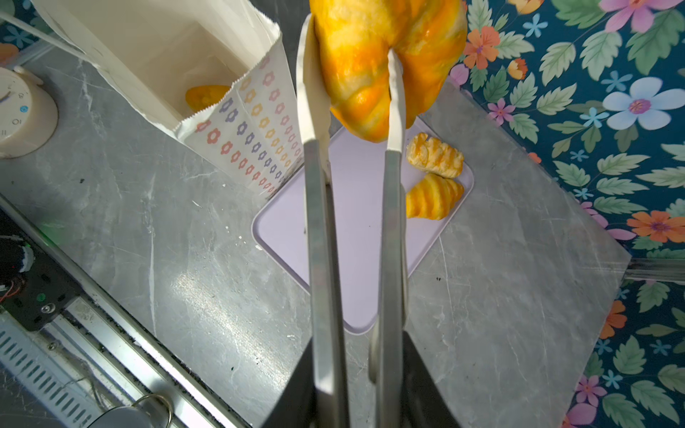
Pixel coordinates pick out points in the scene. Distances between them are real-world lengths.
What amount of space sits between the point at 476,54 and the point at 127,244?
0.71 metres

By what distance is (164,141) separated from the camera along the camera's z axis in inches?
16.48

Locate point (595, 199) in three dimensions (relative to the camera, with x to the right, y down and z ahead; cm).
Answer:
(52.8, -1.4, 53.7)

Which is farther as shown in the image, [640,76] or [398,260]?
[640,76]

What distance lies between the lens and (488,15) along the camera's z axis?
1.430ft

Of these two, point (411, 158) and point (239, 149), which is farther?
point (411, 158)

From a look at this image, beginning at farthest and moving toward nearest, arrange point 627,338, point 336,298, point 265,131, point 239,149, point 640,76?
point 627,338
point 640,76
point 265,131
point 239,149
point 336,298

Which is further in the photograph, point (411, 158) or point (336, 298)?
point (411, 158)

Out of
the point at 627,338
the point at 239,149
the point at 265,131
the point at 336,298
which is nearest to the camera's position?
the point at 336,298

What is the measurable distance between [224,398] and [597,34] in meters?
0.77

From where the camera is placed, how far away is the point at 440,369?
43.3 centimetres

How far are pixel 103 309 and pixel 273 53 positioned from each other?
44.3 cm

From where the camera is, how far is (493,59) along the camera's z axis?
1.580 ft

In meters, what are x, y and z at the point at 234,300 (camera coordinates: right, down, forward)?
(-0.204, 0.145, 0.395)

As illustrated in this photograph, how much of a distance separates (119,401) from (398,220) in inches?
20.17

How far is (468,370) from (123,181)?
26.60 inches

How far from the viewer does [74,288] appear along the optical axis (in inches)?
14.14

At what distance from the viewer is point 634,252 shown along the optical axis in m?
0.56

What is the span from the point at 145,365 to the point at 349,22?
0.50 m

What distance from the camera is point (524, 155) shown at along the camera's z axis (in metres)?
0.55

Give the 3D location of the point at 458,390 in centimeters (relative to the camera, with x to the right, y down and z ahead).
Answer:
(17.8, 31.0, 43.2)

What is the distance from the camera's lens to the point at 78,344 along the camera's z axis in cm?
34.9

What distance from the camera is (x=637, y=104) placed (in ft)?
1.26
